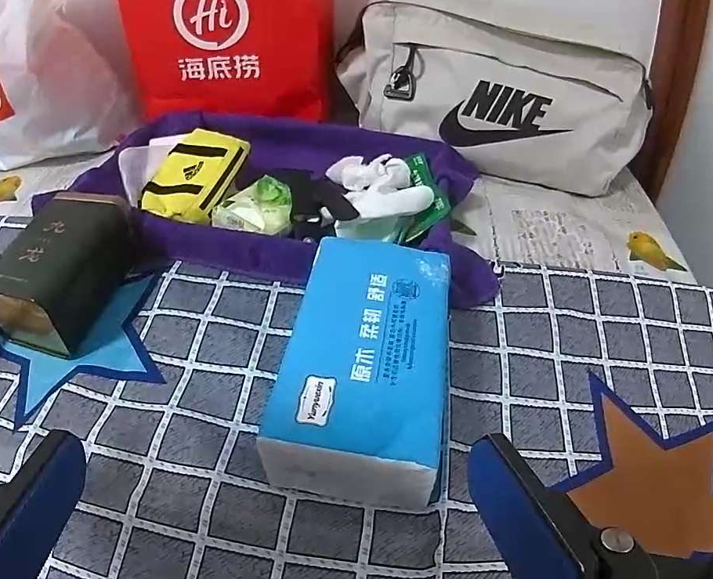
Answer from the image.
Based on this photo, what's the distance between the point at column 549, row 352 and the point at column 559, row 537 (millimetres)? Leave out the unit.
276
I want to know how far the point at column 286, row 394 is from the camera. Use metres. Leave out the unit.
0.233
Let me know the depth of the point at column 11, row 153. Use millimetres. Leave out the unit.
471
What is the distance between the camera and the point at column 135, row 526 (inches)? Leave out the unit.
8.7
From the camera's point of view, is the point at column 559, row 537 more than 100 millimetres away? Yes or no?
no
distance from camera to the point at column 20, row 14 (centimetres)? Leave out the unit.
35.5
